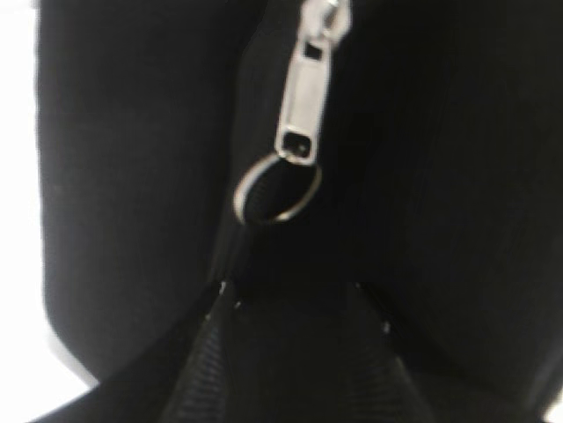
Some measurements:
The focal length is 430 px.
<question>What depth would a depth sensor at the camera report for the point at column 21, row 301 in centimeters? Number only.</question>
<answer>16.9</answer>
<question>Compute the depth of the point at column 32, row 336 in camera coordinates. Measure in centimeters. Number only.</question>
<answer>16.3</answer>
<question>Need depth of the point at column 17, row 368 from the camera. Measure in centimeters. Number only.</question>
<answer>15.5</answer>
